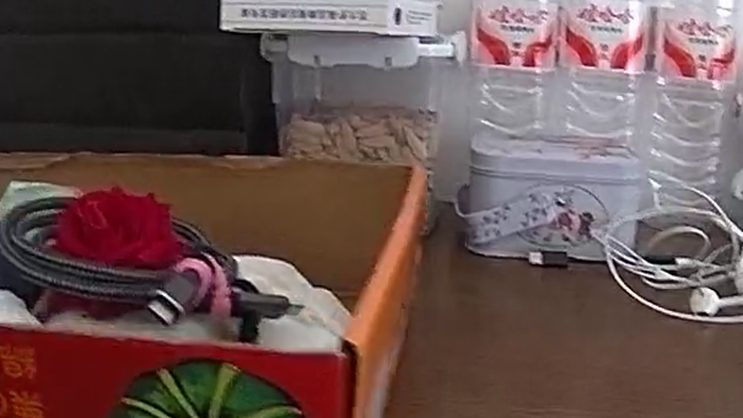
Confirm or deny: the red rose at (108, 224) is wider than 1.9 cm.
Yes
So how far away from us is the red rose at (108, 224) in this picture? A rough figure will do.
33 cm, roughly.
